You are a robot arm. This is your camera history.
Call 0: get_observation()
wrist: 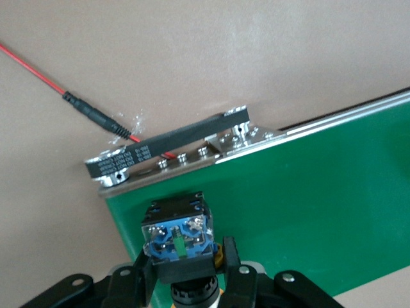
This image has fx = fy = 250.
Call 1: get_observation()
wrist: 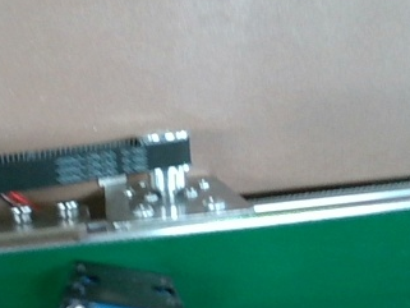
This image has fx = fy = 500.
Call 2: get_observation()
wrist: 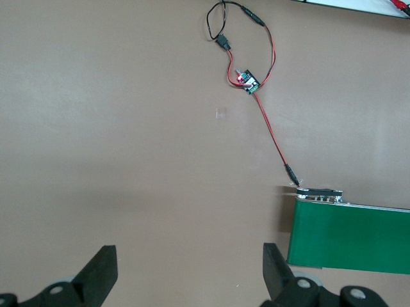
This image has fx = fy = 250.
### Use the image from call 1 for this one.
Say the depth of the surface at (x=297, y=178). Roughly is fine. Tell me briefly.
Close to 239 millimetres.

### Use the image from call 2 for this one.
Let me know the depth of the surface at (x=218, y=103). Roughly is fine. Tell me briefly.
About 590 millimetres.

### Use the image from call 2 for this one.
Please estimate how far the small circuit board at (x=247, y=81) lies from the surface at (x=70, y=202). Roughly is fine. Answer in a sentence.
I'd say 511 millimetres.

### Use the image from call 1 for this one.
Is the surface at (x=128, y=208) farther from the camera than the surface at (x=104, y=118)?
no

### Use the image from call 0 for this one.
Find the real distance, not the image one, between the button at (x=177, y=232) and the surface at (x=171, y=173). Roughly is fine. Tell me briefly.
Estimated: 46 millimetres.

